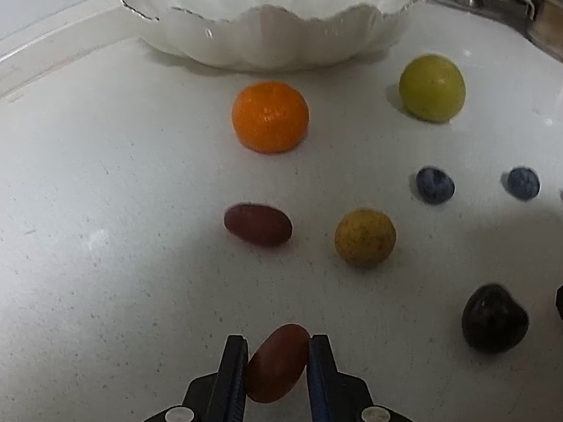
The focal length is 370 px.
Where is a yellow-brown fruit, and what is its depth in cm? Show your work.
Position in the image: (364, 239)
Endpoints: (335, 231), (394, 246)
Size in the image = sqrt((394 - 335)^2 + (246 - 231)^2) = 61 px
True size ≈ 2.7 cm
Distance = focal length * true size / size in the image = 370 * 2.7 / 61 = 16.4 cm
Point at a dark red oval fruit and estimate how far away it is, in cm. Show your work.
Position in the image: (258, 223)
Endpoints: (223, 217), (292, 232)
Size in the image = sqrt((292 - 223)^2 + (232 - 217)^2) = 71 px
True size ≈ 3.3 cm
Distance = focal length * true size / size in the image = 370 * 3.3 / 71 = 17.2 cm
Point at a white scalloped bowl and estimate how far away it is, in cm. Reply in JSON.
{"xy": [272, 11], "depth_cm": 19.4}
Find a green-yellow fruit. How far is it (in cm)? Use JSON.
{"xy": [432, 87], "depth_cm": 21.2}
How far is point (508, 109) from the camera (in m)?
0.256
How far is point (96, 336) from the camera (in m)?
0.150
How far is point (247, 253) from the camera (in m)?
0.175
